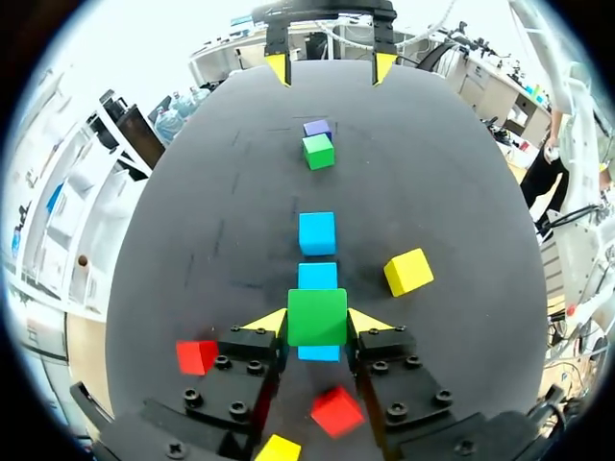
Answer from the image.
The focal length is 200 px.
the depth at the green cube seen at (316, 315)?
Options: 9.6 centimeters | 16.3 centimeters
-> 9.6 centimeters
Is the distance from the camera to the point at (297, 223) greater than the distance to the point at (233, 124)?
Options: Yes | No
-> No
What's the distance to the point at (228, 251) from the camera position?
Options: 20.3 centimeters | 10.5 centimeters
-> 20.3 centimeters
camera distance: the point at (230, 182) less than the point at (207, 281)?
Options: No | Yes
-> No
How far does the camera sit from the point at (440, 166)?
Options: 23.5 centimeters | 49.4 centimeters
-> 23.5 centimeters
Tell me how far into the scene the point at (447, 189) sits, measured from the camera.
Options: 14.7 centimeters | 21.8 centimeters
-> 21.8 centimeters
